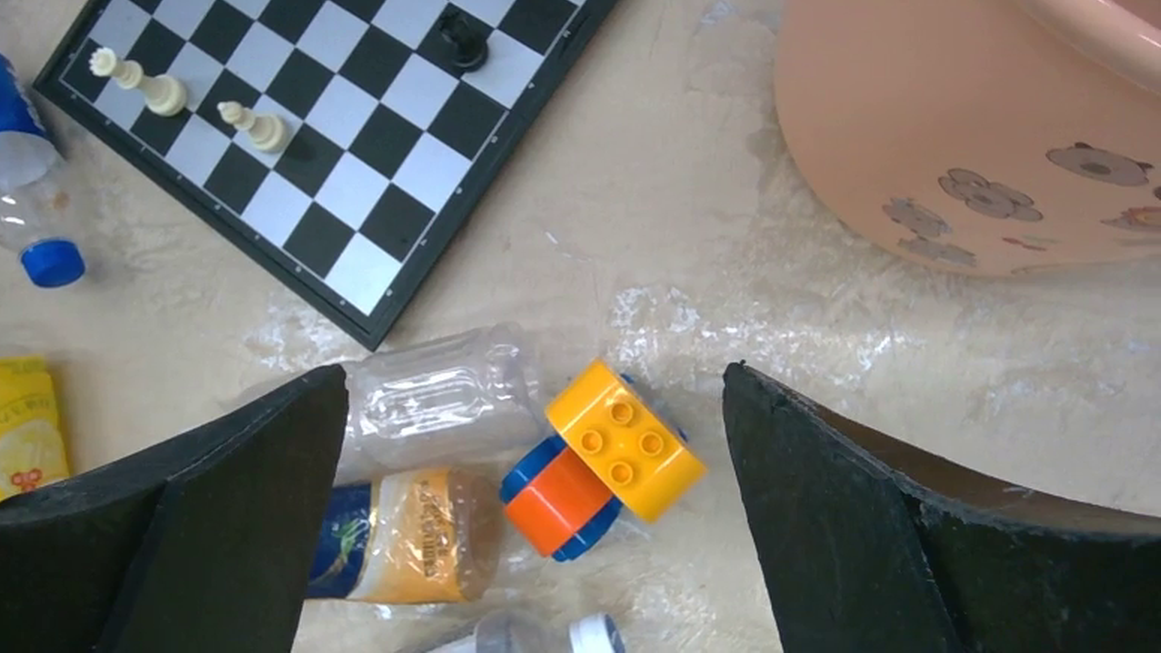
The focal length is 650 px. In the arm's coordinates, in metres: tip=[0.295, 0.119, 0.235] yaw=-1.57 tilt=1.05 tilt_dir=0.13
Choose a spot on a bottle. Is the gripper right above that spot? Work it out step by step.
Bottle: at (3, 158)
Going straight down, the gripper lands at: (592, 430)
Offset right in the image ≈ -0.376 m
Offset up in the image ≈ 0.173 m
Image right, in the arm's axes = (cos(yaw), sin(yaw)) = (cos(-1.57), sin(-1.57)) = (0.001, -1.000)
Image up, in the arm's axes = (-sin(yaw), cos(yaw)) = (1.000, 0.001)
Move = offset right * image right + offset up * image up = -0.376 * (0.001, -1.000) + 0.173 * (1.000, 0.001) = (0.173, 0.376) m
New position = tip + move = (0.295, 0.119) + (0.173, 0.376) = (0.468, 0.495) m
Length of the move = sqrt(0.173^2 + 0.376^2) = 0.414 m
Lined up (within 0.02 m)? 0.414 >= 0.02, so no
